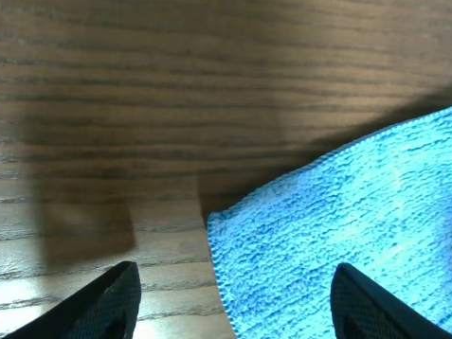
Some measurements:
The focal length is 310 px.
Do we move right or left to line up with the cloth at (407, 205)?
right
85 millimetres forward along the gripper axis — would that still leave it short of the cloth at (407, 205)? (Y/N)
N.
